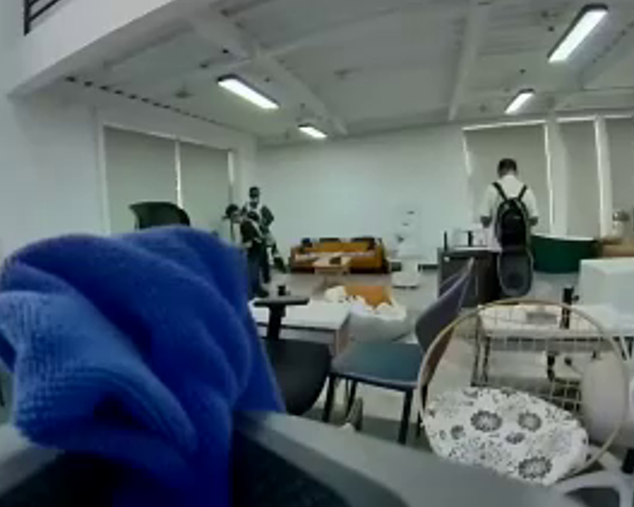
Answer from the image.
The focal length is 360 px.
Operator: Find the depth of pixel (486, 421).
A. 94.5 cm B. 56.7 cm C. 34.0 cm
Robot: A.
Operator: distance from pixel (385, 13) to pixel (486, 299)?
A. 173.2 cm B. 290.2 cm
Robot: B.
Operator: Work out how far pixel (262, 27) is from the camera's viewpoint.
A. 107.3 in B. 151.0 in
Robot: A.
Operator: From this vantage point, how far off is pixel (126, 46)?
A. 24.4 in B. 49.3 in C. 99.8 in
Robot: C.
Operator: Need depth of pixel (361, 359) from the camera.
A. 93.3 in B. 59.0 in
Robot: B.
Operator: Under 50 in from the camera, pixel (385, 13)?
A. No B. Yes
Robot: A.
